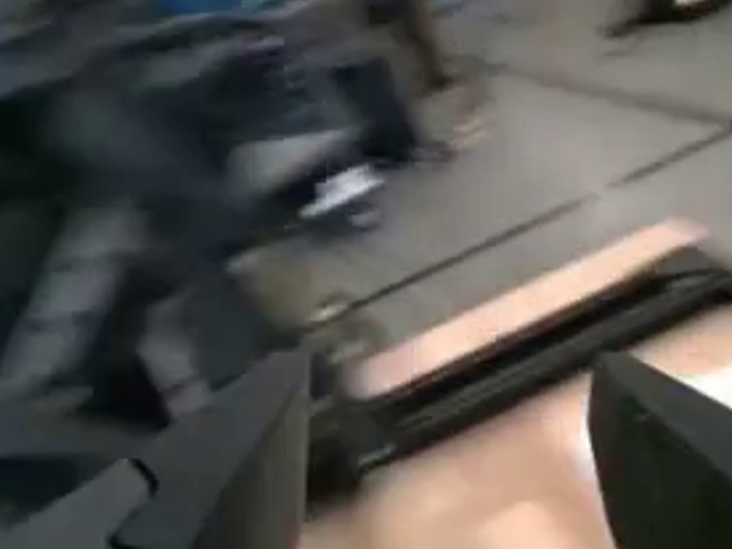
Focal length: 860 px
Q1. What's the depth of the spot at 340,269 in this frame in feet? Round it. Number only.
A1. 11

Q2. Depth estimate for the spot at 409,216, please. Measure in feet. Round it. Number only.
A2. 12

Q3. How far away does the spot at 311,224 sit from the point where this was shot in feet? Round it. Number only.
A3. 13

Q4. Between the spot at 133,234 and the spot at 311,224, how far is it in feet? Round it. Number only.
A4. 12

